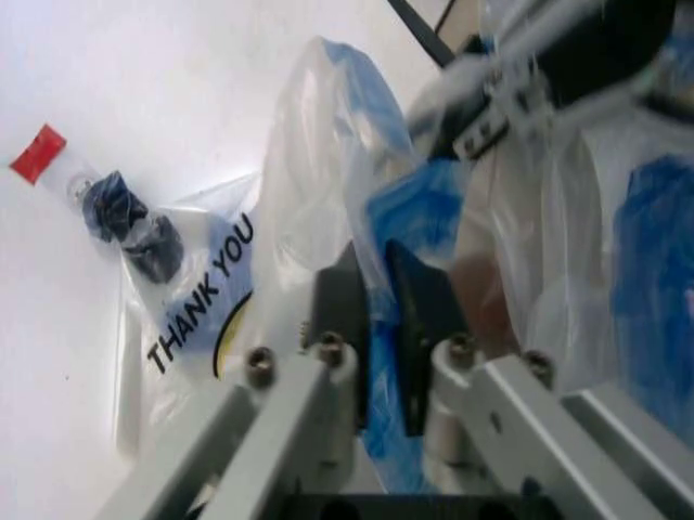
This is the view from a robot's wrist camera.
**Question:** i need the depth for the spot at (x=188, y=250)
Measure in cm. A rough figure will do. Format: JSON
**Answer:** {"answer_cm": 43}

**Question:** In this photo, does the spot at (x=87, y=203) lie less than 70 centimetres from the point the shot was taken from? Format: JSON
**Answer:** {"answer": true}

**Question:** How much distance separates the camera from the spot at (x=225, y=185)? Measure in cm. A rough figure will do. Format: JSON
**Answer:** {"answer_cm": 45}

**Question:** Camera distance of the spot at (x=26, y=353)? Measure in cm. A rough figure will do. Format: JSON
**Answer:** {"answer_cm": 36}

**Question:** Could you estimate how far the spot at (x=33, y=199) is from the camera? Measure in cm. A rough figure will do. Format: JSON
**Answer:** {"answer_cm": 38}

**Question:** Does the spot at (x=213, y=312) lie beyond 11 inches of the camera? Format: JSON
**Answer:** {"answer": true}

